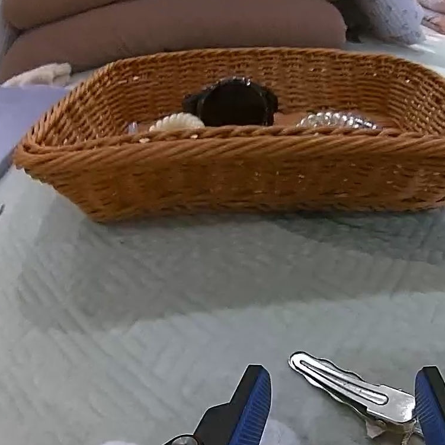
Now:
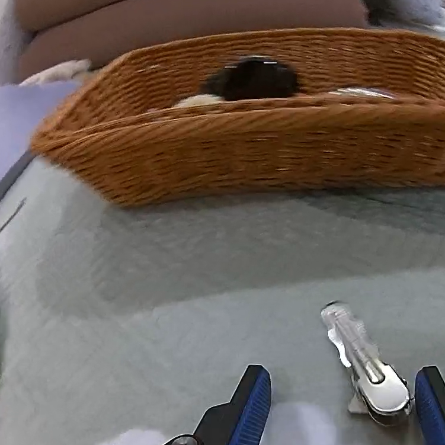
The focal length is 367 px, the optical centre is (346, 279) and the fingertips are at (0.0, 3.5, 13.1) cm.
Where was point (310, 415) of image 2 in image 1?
[282, 429]
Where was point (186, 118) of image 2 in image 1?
[169, 142]
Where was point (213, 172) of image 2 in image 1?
[190, 192]
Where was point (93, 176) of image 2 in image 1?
[74, 191]
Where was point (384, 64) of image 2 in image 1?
[360, 86]
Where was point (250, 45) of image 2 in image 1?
[232, 62]
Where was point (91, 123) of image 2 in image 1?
[74, 137]
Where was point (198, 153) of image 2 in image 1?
[177, 174]
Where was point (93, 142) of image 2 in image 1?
[77, 160]
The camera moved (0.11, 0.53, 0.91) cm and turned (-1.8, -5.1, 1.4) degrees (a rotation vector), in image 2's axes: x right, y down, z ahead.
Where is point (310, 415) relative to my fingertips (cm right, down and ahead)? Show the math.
Same point in image 1: (282, 429)
Lens distortion: too large to triangulate
Estimated depth ≈ 12.2 cm
Right of the camera ≈ -1.3 cm
Down from the camera ≈ 4.8 cm
From the fingertips = (right, down, depth) - fingertips = (-1.3, 4.8, 12.2) - (0.0, 3.5, 13.1) = (-1.3, 1.3, -0.9) cm
Would the fingertips close on that exact spot? maybe
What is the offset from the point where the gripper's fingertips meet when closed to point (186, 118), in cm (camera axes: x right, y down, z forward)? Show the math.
Same point in image 1: (169, 142)
Lens distortion: too large to triangulate
Estimated depth ≈ 12.9 cm
Right of the camera ≈ -6.5 cm
Down from the camera ≈ -6.6 cm
From the fingertips = (right, down, depth) - fingertips = (-6.5, -6.6, 12.9) - (0.0, 3.5, 13.1) = (-6.5, -10.1, -0.2) cm
Would the fingertips close on that exact spot? no
